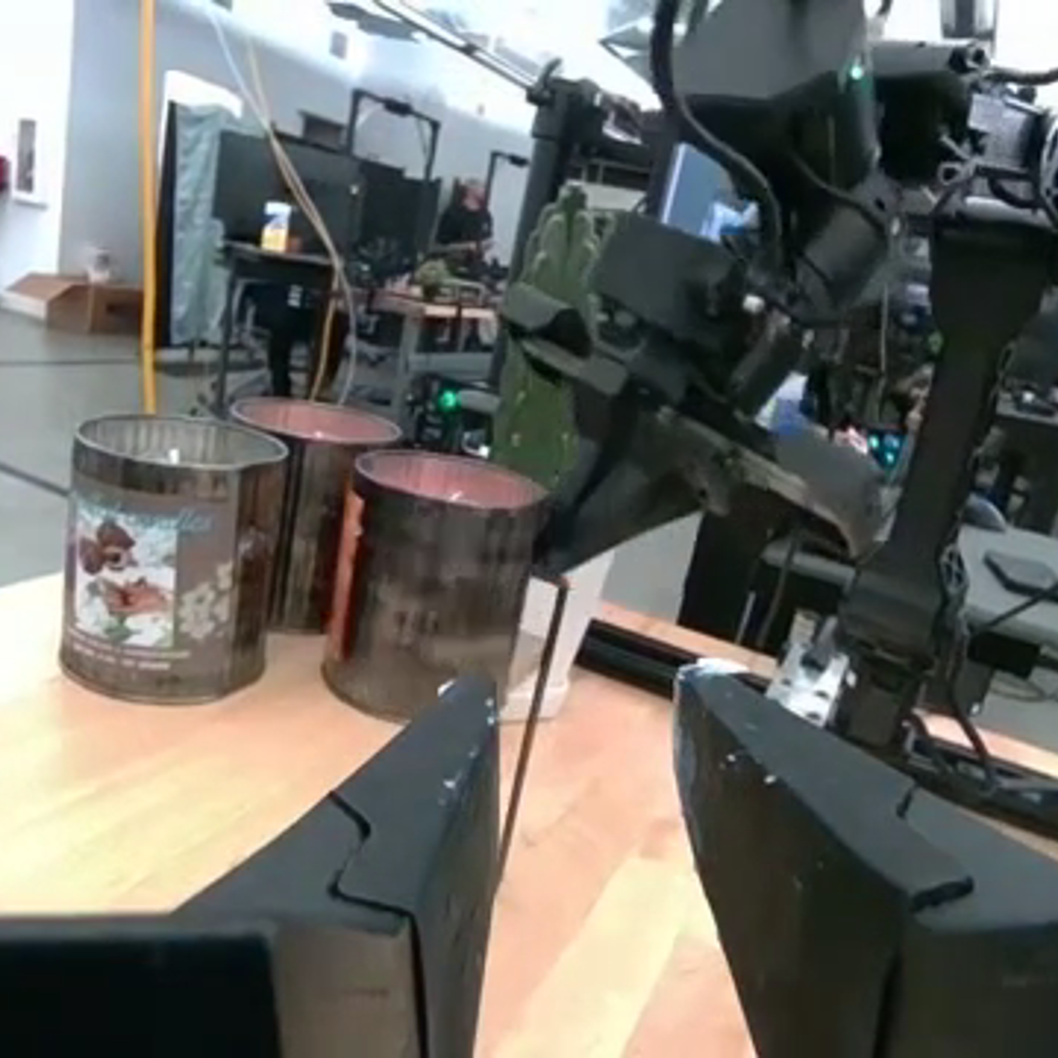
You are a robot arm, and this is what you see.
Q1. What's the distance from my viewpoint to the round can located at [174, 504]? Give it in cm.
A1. It's about 31.7 cm away.

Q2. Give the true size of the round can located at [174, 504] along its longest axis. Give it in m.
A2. around 0.108 m

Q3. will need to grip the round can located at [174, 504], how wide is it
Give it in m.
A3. Somewhere near 0.070 m.

